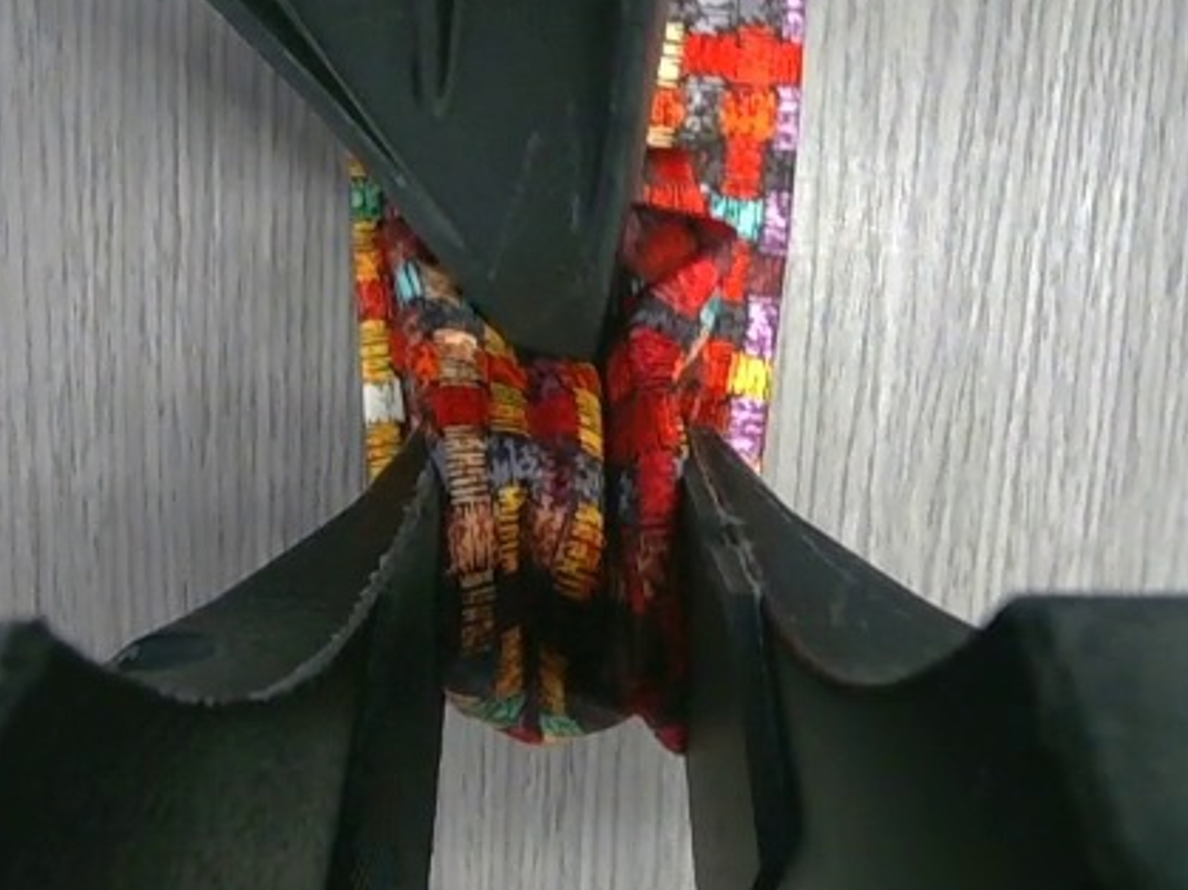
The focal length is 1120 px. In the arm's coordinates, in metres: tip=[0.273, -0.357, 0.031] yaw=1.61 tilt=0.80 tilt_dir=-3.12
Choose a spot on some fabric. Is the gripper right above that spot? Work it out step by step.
Fabric: pixel (557, 452)
Where the gripper would land: (575, 440)
Gap right in the picture ≈ -0.002 m
Gap up in the picture ≈ 0.002 m
Picture right, in the arm's axes = (cos(yaw), sin(yaw)) = (cos(1.61), sin(1.61)) = (-0.039, 0.999)
Picture up, in the arm's axes = (-sin(yaw), cos(yaw)) = (-0.999, -0.039)
Move = gap right × picture right + gap up × picture up = -0.002 × (-0.039, 0.999) + 0.002 × (-0.999, -0.039) = (-0.002, -0.002) m
New position = tip + move = (0.273, -0.357) + (-0.002, -0.002) = (0.271, -0.359) m
Length of the move = √((-0.002)² + (-0.002)²) = 0.003 m
Lined up (within 0.02 m)? 0.003 < 0.02, so yes
